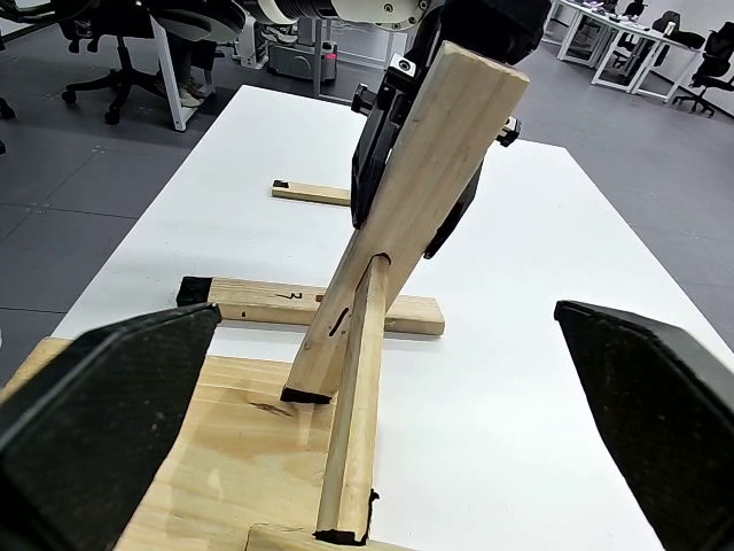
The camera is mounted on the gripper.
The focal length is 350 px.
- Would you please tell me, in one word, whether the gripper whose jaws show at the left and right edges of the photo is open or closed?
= Open
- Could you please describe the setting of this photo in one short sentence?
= It is an office-like room with a white table, desks, swivel chairs and a grey floor.
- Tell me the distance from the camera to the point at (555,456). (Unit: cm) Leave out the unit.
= 28.5
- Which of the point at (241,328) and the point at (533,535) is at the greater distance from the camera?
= point at (241,328)
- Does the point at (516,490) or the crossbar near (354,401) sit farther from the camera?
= point at (516,490)
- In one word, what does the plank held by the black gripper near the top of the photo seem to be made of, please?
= Wood
